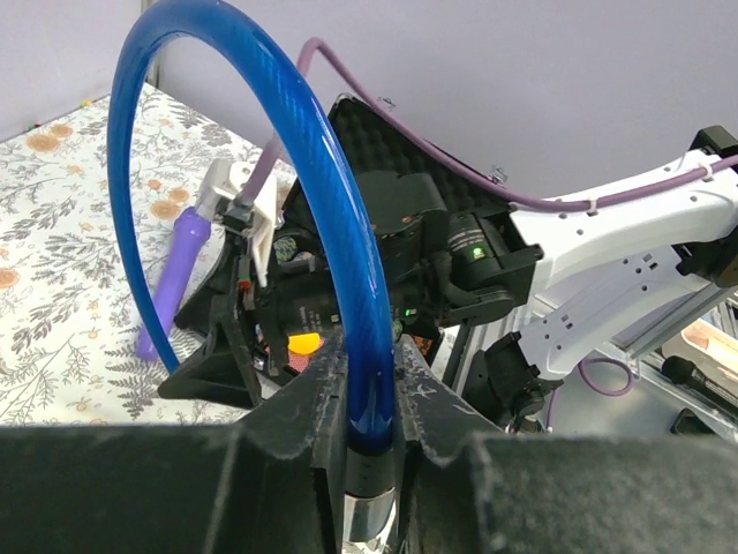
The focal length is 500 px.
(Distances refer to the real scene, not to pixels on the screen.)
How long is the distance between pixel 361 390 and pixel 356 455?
0.053 ft

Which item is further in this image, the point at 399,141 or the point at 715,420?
the point at 715,420

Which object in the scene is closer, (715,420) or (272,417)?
(272,417)

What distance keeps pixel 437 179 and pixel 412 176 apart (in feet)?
1.235

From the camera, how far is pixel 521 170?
798mm

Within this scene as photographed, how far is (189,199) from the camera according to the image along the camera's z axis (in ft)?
2.490

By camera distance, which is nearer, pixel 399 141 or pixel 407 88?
pixel 399 141

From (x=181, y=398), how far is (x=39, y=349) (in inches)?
10.39

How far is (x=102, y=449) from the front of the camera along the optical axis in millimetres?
33

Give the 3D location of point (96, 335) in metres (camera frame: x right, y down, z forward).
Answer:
(-0.310, 0.066, 0.564)

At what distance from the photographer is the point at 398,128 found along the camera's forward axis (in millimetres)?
660

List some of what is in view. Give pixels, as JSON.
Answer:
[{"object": "cable", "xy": [347, 266]}]

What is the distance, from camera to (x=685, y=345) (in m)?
0.900

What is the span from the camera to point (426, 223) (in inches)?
12.39

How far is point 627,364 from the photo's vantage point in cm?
86.2

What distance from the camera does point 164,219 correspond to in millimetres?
714

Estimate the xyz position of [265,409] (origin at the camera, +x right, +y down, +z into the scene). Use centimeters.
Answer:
(-1.8, 2.4, 8.9)

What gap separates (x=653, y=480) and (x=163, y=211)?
76.7 centimetres
